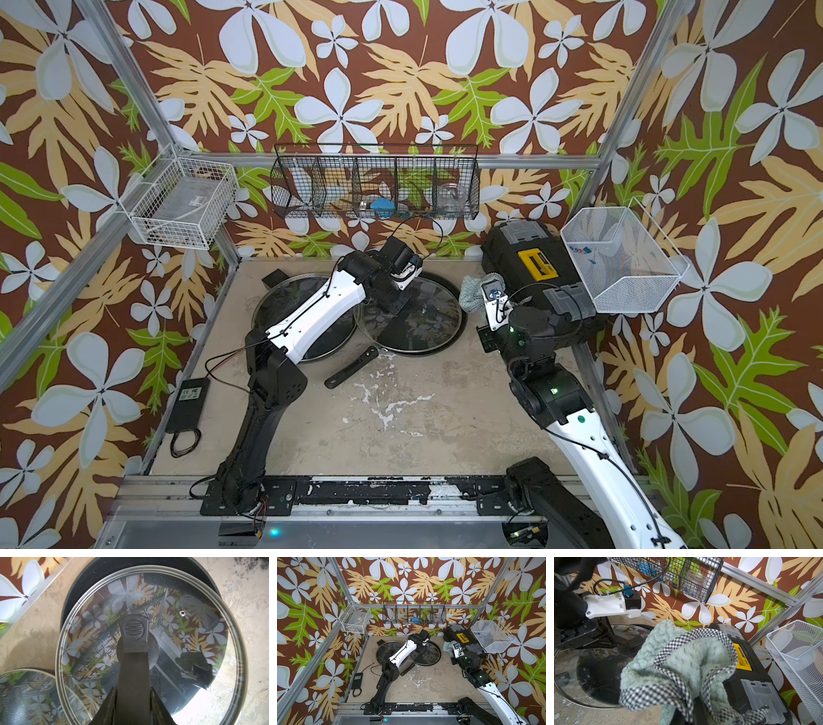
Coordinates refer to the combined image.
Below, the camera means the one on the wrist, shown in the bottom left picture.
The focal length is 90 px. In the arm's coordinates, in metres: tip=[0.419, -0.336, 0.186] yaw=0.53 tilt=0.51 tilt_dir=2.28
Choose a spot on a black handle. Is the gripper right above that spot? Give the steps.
Black handle: at (134, 630)
Where the gripper would land: (133, 692)
Gap right in the image ≈ 0.000 m
Gap up in the image ≈ 0.061 m
Image right, in the arm's axes = (cos(yaw), sin(yaw)) = (cos(0.53), sin(0.53)) = (0.863, 0.506)
Image up, in the arm's axes = (-sin(yaw), cos(yaw)) = (-0.506, 0.863)
Move = gap right × image right + gap up × image up = 0.000 × (0.863, 0.506) + 0.061 × (-0.506, 0.863) = (-0.031, 0.053) m
Goal = tip + move = (0.419, -0.336) + (-0.031, 0.053) = (0.388, -0.283) m
Length of the move = √((-0.031)² + 0.053²) = 0.061 m
Lined up (within 0.02 m)? 0.061 ≥ 0.02, so no
